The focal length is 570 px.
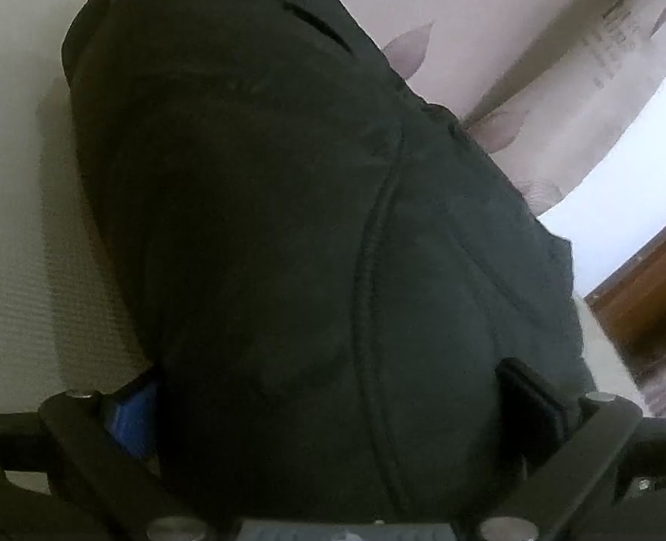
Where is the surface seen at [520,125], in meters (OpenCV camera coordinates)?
(0.224, -0.172, 0.639)

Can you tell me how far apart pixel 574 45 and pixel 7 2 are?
0.567 metres

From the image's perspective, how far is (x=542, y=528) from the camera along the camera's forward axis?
6.4 cm

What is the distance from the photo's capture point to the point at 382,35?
0.543 meters

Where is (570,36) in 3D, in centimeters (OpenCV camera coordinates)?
(27.5, -26.8, 57.4)

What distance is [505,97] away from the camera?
25.10 inches

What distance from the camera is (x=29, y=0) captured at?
0.340 metres

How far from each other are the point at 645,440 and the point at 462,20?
0.565m

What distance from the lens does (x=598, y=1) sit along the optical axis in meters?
0.544

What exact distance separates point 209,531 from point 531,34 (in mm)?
654

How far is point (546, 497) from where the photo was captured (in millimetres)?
70

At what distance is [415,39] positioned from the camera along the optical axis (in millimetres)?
559

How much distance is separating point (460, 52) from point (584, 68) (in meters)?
0.145

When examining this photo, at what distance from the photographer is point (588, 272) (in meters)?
1.092

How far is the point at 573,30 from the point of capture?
22.46 inches

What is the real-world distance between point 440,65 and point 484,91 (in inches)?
3.07

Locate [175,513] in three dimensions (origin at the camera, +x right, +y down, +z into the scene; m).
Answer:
(-0.021, 0.033, 0.070)
